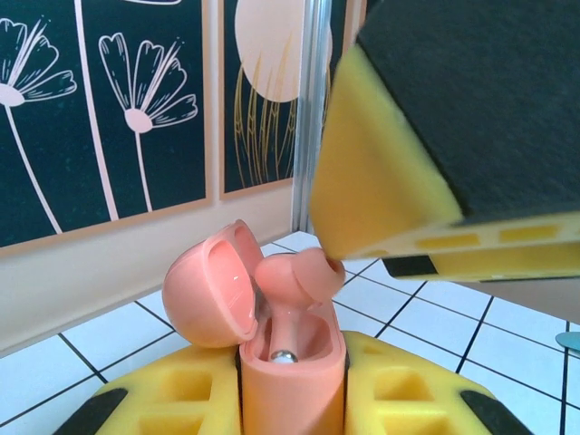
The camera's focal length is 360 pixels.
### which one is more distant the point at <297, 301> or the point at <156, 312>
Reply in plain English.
The point at <156, 312> is the more distant one.

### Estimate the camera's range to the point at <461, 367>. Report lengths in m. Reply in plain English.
That's 0.420 m.

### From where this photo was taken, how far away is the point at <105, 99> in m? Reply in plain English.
0.453 m or so.

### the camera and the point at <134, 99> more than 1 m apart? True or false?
false

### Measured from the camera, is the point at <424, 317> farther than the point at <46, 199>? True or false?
true

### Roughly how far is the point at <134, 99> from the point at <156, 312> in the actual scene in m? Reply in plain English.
Roughly 0.292 m.

